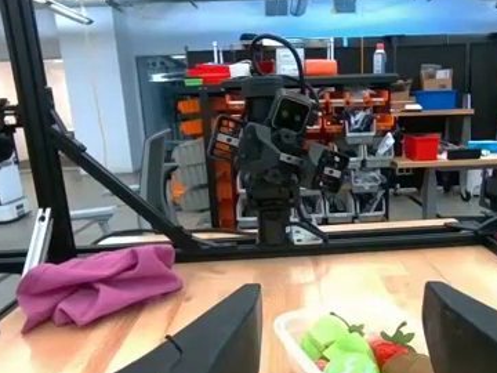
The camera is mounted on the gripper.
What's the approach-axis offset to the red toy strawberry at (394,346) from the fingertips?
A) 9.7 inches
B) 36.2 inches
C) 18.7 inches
A)
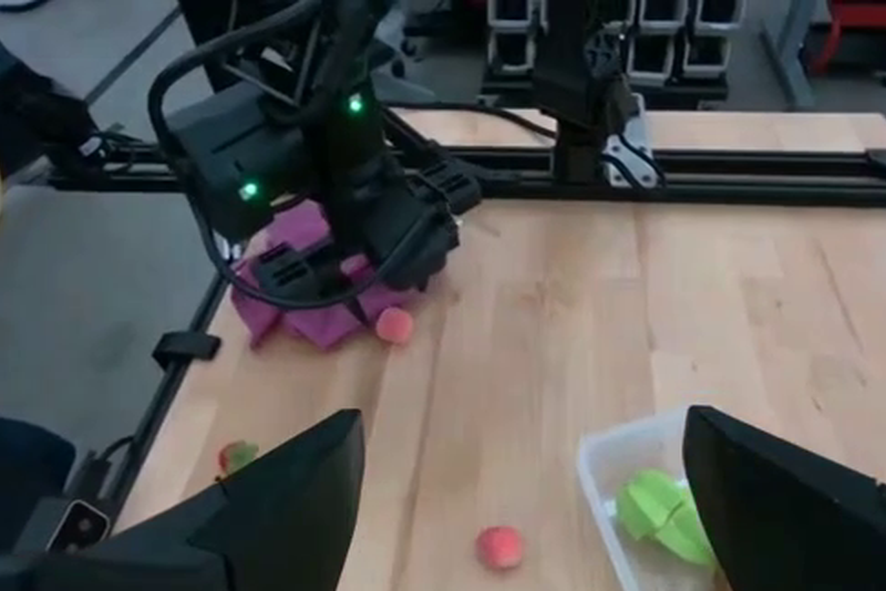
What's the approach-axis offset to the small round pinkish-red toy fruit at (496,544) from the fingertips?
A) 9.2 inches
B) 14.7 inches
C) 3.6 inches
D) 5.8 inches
A)
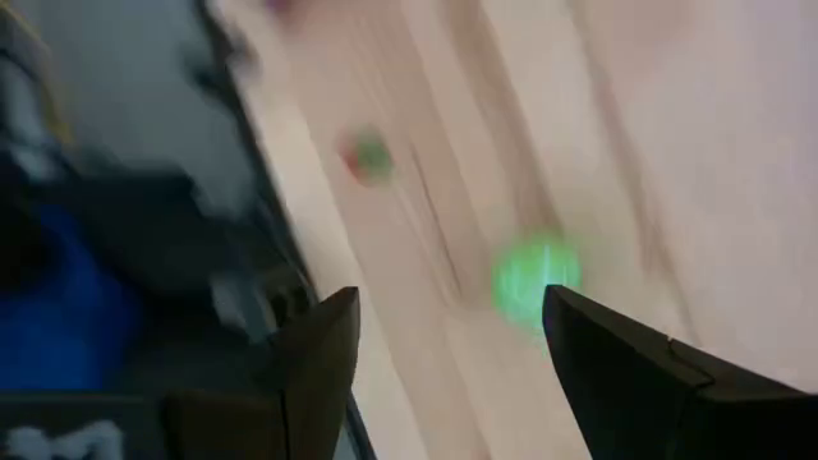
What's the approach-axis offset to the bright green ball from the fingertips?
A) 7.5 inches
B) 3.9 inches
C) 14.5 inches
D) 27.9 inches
B)
